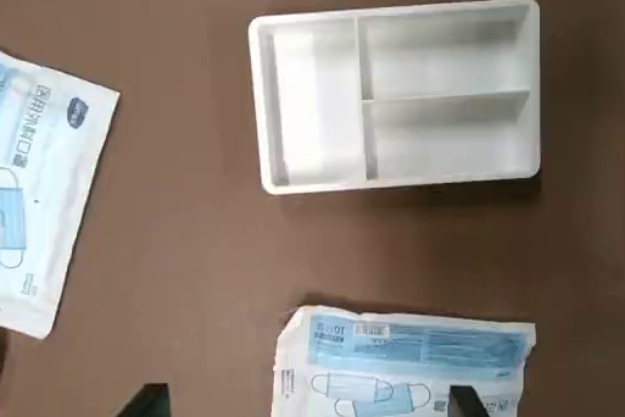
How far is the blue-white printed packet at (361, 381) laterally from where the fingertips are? Roughly 2.6 centimetres right.
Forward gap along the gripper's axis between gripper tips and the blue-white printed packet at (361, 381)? Approx. 27.8 centimetres.
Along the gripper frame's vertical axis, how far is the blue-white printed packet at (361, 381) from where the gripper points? It's 12.0 centimetres down.
